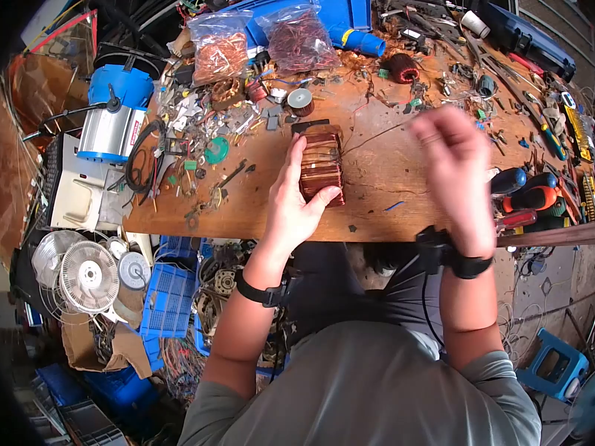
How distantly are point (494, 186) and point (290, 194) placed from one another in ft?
1.002

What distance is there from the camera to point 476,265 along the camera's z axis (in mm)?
192

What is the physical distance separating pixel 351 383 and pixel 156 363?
1679 mm

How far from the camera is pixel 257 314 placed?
32.1cm

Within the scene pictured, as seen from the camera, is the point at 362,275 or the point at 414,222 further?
the point at 362,275

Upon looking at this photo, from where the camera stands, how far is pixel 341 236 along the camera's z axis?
0.421m

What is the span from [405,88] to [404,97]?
1.27 inches

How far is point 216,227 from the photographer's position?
1.631 ft

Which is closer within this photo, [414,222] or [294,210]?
[294,210]

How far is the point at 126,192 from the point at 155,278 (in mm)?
514

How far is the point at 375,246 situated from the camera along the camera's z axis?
989 millimetres

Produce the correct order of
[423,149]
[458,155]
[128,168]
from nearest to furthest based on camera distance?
[458,155]
[423,149]
[128,168]

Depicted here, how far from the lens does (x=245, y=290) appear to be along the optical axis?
330mm

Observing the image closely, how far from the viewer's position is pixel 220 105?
1.578 ft

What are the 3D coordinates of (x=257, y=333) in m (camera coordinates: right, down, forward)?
(-0.065, 0.171, 0.323)

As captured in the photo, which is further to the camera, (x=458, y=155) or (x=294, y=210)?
(x=294, y=210)

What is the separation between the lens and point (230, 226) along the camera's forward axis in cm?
48.8

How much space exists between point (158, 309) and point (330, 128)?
1.143m

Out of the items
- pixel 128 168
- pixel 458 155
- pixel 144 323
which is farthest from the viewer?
pixel 144 323

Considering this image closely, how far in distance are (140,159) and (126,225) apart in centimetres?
21.9

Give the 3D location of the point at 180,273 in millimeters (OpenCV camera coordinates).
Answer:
(-642, 273, 1111)

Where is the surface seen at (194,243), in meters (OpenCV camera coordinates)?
(-0.591, 0.119, 1.208)

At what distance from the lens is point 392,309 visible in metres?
0.481
